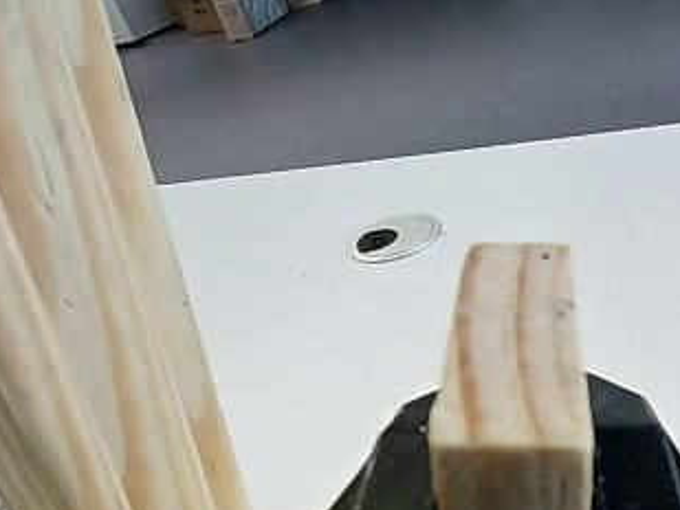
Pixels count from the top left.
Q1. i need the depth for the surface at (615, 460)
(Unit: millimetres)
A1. 61 millimetres

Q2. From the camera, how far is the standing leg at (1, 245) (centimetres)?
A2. 10.3 centimetres

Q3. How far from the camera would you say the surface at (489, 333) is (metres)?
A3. 0.067 metres

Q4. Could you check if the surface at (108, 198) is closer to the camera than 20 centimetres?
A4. yep

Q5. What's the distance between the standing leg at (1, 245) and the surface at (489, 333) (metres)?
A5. 0.069 metres

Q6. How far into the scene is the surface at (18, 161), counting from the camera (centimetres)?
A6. 10.5 centimetres

